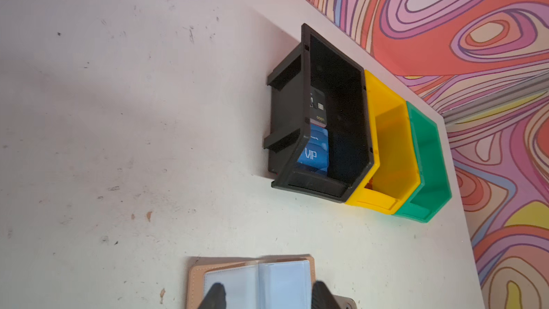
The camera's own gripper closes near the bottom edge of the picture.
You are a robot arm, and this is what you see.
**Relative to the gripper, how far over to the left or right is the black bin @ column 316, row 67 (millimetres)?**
Probably 71 mm to the right.

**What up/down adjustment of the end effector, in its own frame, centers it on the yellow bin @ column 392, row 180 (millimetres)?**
Move the gripper 105 mm down.

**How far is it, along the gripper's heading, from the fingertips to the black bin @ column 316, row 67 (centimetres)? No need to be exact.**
Roughly 29 cm.

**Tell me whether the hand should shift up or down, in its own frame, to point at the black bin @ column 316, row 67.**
Move up.

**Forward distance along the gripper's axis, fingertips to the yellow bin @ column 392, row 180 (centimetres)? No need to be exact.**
Looks like 27 cm.

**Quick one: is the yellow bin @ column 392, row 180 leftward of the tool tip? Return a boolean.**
False

